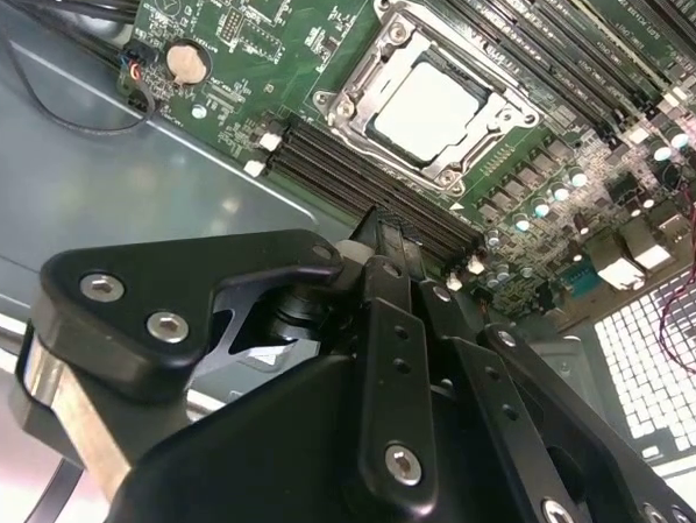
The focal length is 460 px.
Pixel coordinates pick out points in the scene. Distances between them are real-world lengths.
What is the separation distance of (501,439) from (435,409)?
0.61 inches

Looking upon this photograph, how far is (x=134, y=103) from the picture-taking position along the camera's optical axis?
250mm

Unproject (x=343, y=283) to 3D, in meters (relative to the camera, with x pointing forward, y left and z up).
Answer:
(0.117, 0.001, -0.006)

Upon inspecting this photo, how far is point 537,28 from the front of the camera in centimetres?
20.8

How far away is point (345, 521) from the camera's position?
0.200 feet

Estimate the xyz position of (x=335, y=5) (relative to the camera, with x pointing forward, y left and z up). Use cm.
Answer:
(21.4, 0.6, 12.0)

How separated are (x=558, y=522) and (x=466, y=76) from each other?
0.681 feet

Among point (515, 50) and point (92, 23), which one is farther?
point (92, 23)

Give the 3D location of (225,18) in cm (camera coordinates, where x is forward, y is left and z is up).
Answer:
(22.3, 6.0, 11.9)

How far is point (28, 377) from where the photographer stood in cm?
7.8

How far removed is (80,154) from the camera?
22.0 cm

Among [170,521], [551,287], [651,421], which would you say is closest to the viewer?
[170,521]

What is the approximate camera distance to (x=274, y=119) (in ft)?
0.83

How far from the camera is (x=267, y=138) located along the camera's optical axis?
246mm

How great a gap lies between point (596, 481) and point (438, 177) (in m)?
0.20

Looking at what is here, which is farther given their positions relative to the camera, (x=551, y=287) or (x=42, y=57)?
(x=551, y=287)

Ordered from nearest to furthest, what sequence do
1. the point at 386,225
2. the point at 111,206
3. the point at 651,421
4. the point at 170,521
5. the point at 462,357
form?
1. the point at 170,521
2. the point at 462,357
3. the point at 386,225
4. the point at 111,206
5. the point at 651,421

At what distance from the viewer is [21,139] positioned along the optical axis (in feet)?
0.68

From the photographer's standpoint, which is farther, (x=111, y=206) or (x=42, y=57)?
(x=42, y=57)

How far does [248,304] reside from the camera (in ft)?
0.32

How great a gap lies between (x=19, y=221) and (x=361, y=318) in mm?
158

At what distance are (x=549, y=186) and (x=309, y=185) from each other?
0.468ft

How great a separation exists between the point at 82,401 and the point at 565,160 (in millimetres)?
257
